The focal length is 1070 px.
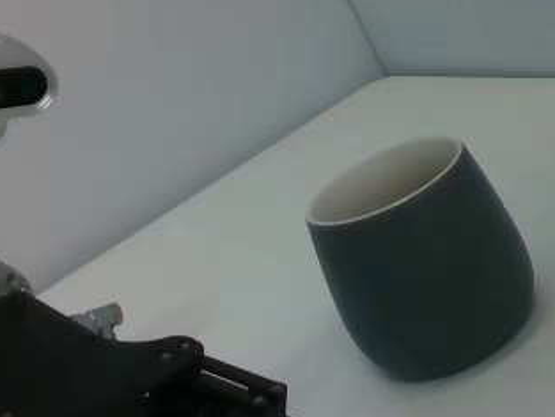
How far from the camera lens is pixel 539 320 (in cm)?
49.5

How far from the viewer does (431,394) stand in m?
0.484

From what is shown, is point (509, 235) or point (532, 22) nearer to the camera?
point (509, 235)

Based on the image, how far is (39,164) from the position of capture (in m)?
0.887

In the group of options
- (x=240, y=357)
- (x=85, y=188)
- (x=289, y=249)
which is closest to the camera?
(x=240, y=357)

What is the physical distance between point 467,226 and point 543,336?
0.062 metres

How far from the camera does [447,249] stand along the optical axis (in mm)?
474

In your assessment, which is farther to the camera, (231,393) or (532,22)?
(532,22)

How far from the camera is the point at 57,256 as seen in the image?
0.904m

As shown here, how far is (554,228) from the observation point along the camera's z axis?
56.9 centimetres

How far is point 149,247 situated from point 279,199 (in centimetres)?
11.6

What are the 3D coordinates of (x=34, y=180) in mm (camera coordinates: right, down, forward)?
(-192, -23, 888)

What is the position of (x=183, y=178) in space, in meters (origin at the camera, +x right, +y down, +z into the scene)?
(-0.080, -0.026, 0.939)

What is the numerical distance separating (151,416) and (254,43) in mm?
595

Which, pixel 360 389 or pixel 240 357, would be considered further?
pixel 240 357

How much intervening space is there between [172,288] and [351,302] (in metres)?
0.283

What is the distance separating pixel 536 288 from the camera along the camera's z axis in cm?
52.1

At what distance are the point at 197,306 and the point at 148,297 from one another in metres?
0.069

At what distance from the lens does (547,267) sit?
53.6 centimetres

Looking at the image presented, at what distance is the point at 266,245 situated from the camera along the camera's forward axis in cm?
75.2

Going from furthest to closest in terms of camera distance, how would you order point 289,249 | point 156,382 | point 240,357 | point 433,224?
point 289,249 → point 240,357 → point 433,224 → point 156,382

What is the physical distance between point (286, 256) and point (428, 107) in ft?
0.703

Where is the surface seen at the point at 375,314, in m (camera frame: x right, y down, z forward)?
(0.045, 0.049, 0.494)
